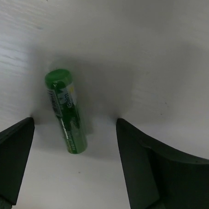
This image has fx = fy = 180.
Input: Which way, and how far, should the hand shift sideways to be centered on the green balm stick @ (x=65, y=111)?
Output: Left by 0.4 cm
